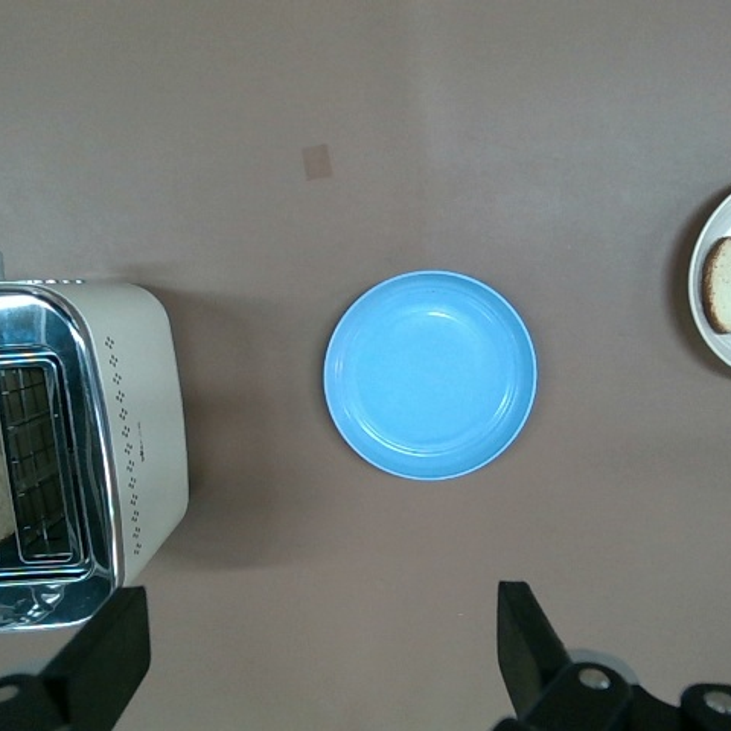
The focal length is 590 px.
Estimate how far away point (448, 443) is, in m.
0.578
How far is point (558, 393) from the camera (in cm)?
58.0
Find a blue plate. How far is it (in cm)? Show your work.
Pixel: (431, 354)
Edge pixels: (325, 375), (535, 375)
Span in the image = 535 - 325 = 210 px
Physical span ≈ 19.9 cm
Distance = focal length · physical span / span in the image = 590 · 19.9 / 210 = 55.9 cm
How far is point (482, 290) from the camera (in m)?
0.545
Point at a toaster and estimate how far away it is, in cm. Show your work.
Pixel: (66, 361)
Edge pixels: (12, 282), (60, 626)
Span in the image = √((60 - 12)² + (626 - 282)²) = 347 px
Physical span ≈ 25.1 cm
Distance = focal length · physical span / span in the image = 590 · 25.1 / 347 = 42.7 cm
